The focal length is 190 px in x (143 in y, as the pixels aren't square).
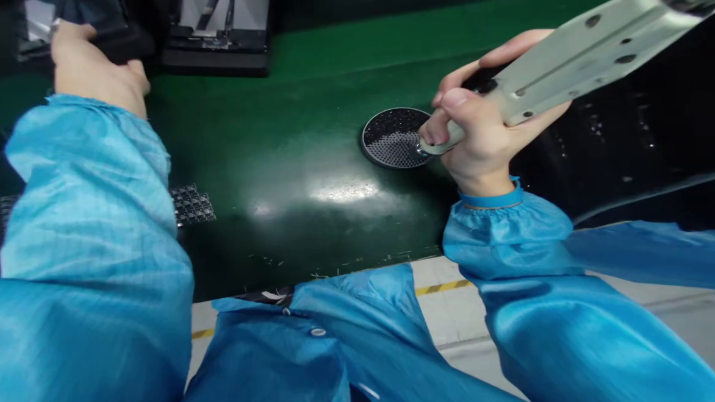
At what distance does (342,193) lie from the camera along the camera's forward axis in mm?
281

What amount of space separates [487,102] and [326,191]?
0.200 meters

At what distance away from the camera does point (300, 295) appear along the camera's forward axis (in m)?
0.358

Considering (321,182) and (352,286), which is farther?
(352,286)

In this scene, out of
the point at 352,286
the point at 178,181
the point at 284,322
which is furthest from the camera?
the point at 352,286

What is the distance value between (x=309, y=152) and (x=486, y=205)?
237 millimetres

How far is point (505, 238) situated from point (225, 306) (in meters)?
0.527

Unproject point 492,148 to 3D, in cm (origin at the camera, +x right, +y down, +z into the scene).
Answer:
(9.5, -5.0, 15.7)

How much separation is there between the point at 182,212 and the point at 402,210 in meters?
0.324

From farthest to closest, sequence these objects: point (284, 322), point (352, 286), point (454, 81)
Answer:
point (352, 286), point (284, 322), point (454, 81)

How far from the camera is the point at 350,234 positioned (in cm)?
28.1

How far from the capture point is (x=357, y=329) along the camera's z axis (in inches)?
11.09

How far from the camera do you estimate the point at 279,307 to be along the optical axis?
345 millimetres

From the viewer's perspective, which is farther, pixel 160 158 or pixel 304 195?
pixel 304 195

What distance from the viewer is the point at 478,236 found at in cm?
26.4

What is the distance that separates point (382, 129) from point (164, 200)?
293mm

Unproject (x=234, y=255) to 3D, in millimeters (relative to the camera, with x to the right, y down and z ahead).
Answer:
(-177, 105, 249)

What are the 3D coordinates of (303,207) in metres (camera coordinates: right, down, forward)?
(-0.079, 0.013, 0.269)

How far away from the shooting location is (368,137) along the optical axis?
0.929 ft

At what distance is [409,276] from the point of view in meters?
0.462

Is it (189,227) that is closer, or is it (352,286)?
(189,227)

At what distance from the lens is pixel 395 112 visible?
289mm

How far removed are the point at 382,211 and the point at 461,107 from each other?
0.603ft
